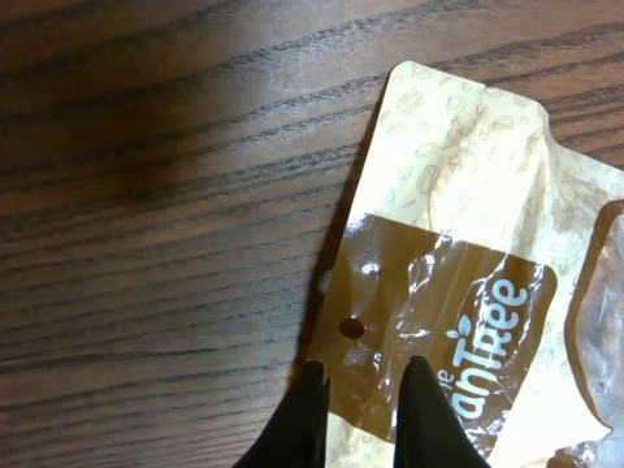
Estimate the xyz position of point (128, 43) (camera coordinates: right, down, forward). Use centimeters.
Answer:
(-4.4, -4.6, 10.3)

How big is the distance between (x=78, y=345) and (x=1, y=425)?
0.115 feet

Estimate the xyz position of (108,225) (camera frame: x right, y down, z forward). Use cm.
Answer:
(-5.5, -0.2, 11.7)

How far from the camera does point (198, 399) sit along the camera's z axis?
0.141 m

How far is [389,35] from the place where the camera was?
114mm

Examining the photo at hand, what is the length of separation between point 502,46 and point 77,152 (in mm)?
121

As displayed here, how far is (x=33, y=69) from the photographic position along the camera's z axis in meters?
0.101

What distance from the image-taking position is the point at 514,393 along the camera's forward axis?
121 mm

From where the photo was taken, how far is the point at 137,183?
114mm

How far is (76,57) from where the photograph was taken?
0.335 feet

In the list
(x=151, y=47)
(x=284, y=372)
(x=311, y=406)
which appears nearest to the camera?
(x=311, y=406)

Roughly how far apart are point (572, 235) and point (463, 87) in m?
0.054

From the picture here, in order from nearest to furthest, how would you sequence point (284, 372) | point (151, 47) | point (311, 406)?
point (311, 406)
point (151, 47)
point (284, 372)

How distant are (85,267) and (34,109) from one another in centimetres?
4.2

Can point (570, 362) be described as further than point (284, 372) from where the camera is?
No

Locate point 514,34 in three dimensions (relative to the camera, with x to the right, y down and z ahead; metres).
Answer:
(0.059, -0.059, 0.120)

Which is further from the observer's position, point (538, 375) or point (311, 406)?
point (538, 375)

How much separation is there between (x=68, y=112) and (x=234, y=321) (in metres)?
0.073

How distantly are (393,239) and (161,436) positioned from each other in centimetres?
10.1

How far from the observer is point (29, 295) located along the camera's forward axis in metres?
0.119

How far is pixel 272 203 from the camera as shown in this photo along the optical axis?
0.123 m

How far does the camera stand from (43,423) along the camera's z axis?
133mm
